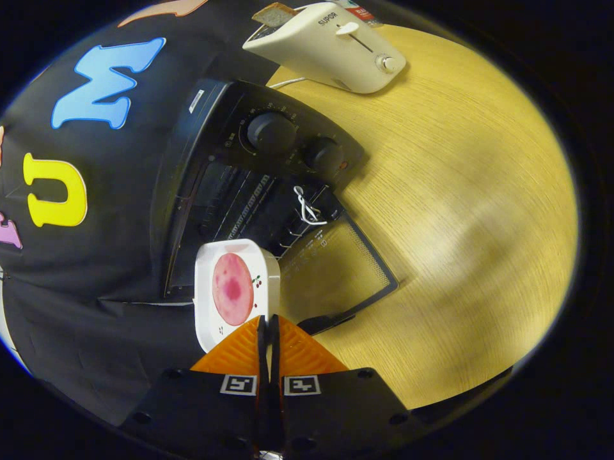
How much distance separates the camera from the point at 309,270?
(A) 1.045 m
(B) 0.277 m
(C) 0.143 m
(D) 0.538 m
(B) 0.277 m
The point at 340,108 or the point at 259,317, farther from camera?
(A) the point at 259,317
(B) the point at 340,108
(B) the point at 340,108
Tell me how far into the scene the point at 162,140 sits, measured from the camera.
(A) 0.206 m
(B) 0.292 m
(C) 0.415 m
(C) 0.415 m
What distance is the point at 144,108 from the camera at?
(A) 0.314 m
(B) 0.659 m
(A) 0.314 m
Can you tell me which is farther away, the point at 389,155 or the point at 327,111?
(A) the point at 389,155
(B) the point at 327,111
(B) the point at 327,111
What's the as-the-crow-flies distance from the point at 144,108 to the point at 389,155?
(A) 0.596 m
(B) 1.265 m
(A) 0.596 m
Please compute the straight-line distance between the point at 259,317 and the point at 162,140.
(A) 0.204 m
(B) 0.995 m
(C) 0.345 m
(D) 0.586 m
(D) 0.586 m
